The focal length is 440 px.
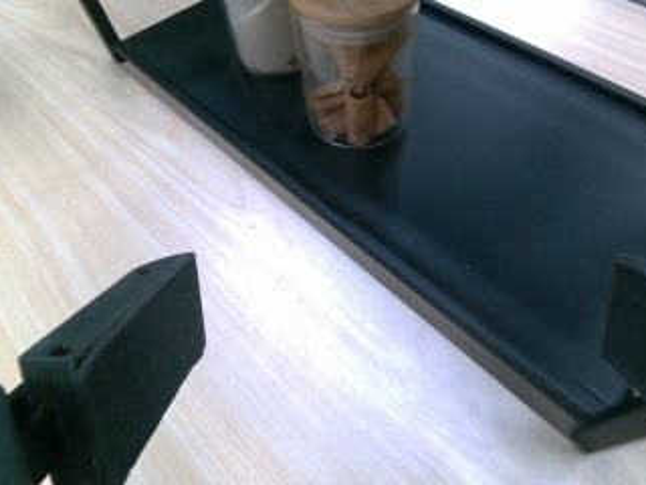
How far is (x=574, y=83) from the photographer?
28.5cm

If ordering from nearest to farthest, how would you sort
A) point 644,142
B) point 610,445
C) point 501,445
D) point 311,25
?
point 610,445, point 501,445, point 311,25, point 644,142

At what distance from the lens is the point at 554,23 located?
0.34 metres

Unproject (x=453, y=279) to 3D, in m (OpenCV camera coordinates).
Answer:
(0.065, 0.019, 0.213)

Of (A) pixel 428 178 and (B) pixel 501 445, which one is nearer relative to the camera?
(B) pixel 501 445

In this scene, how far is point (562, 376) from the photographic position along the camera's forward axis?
0.598 feet

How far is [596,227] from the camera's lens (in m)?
0.22

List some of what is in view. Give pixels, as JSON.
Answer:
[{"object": "clear jar", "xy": [356, 69]}]

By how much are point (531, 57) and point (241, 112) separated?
0.680ft

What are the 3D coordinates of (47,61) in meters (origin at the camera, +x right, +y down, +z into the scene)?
(-0.213, -0.140, 0.357)

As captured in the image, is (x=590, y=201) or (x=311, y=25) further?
(x=590, y=201)

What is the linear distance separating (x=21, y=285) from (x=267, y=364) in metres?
0.14

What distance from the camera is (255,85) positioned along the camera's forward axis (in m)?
0.30

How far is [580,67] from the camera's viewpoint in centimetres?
31.1

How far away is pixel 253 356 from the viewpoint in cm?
21.1

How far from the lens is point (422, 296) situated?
0.681ft

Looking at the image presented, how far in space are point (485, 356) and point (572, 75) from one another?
0.696 feet

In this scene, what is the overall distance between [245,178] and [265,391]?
0.13 metres
